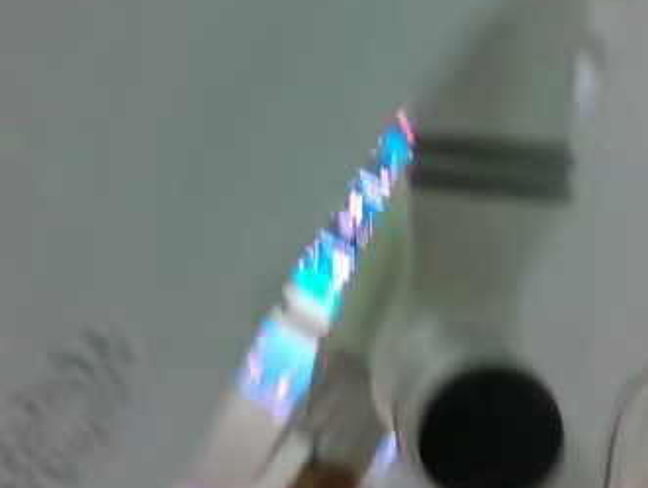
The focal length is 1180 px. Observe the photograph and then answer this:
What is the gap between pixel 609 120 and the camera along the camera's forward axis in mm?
793

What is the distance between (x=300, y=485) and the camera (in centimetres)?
184.6

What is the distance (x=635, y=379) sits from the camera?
76.3 centimetres

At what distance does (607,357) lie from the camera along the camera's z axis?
2.538 ft

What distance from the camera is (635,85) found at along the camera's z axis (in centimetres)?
79.1

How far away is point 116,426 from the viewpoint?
278 millimetres

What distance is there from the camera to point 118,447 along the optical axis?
0.932ft

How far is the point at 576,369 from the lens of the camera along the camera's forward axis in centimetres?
77.9

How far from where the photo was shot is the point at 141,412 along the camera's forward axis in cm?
28.6
